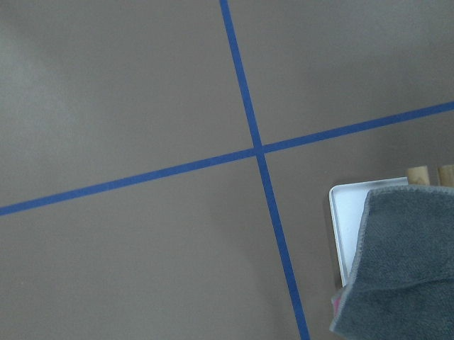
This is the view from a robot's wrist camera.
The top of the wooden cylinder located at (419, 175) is 13.5 centimetres above the work surface.
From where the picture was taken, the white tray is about 38.3 centimetres away.
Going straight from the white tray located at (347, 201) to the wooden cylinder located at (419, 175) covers 13.4 centimetres.
